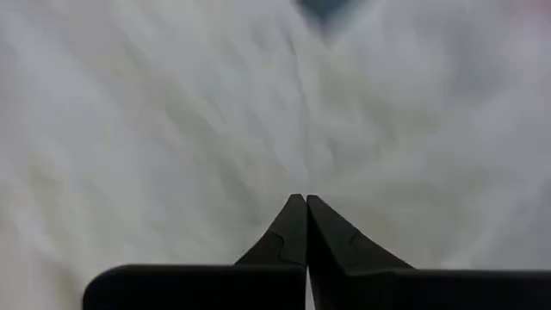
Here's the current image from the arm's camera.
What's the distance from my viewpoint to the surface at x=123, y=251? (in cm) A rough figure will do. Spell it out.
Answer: Eighteen centimetres
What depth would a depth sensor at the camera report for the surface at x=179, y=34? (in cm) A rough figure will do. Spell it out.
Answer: Fifteen centimetres
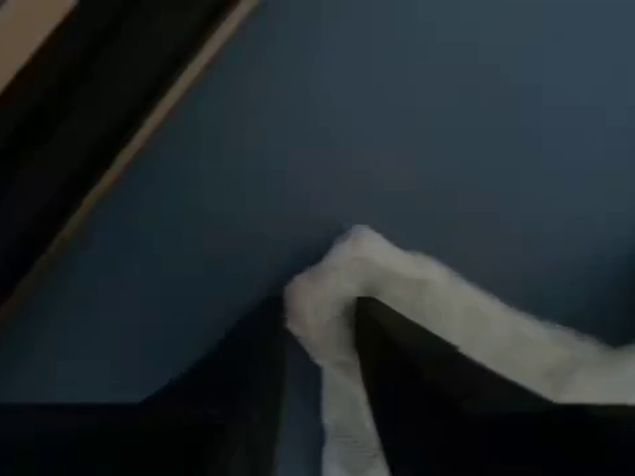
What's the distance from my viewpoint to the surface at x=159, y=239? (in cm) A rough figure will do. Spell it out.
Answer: Ten centimetres
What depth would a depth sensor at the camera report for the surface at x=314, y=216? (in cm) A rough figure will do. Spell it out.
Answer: Eleven centimetres
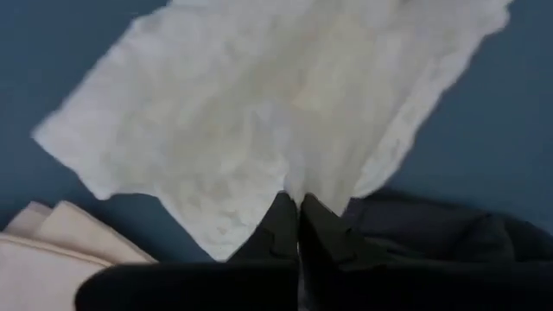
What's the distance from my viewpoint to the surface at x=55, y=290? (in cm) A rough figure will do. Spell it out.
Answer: Twenty centimetres
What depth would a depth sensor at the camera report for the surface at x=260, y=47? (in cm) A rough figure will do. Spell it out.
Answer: Nineteen centimetres
